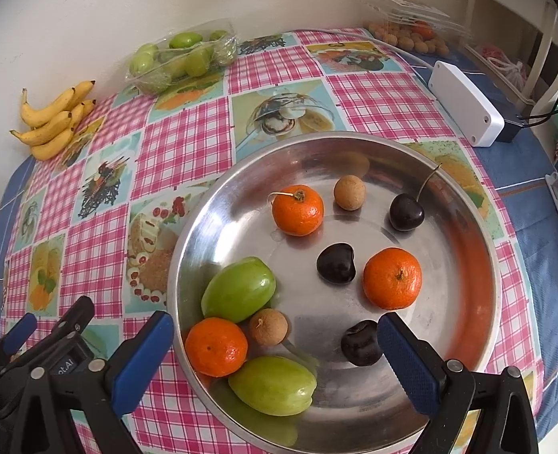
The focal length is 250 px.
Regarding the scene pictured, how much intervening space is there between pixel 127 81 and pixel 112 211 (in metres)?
0.21

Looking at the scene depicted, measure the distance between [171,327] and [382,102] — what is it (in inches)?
11.41

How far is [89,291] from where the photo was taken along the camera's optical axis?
19.8 cm

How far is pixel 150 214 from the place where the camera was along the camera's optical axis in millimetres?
221

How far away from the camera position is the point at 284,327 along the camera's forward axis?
14.8cm

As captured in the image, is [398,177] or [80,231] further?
[80,231]

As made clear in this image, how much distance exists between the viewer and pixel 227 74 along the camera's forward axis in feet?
1.01

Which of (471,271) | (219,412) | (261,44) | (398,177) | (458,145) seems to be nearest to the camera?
(219,412)

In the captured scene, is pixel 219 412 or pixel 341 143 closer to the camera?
pixel 219 412

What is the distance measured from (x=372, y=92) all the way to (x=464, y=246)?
0.20m

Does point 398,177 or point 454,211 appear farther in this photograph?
point 398,177

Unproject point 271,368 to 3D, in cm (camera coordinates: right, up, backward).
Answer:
(-0.4, -8.2, -12.6)

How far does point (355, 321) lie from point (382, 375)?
4.5cm

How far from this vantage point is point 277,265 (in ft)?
0.60

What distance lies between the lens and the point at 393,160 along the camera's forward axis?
177 millimetres

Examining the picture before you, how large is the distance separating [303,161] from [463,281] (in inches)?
6.24

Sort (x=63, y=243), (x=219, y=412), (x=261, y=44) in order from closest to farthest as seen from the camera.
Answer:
(x=219, y=412) → (x=63, y=243) → (x=261, y=44)

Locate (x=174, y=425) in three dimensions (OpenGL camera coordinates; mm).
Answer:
(-84, -157, -136)

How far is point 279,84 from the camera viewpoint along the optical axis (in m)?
0.27

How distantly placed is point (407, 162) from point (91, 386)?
0.23 m

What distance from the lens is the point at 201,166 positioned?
0.23 metres

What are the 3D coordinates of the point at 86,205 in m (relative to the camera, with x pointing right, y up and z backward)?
(-0.254, 0.032, -0.251)

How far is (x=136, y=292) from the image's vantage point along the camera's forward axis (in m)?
0.19
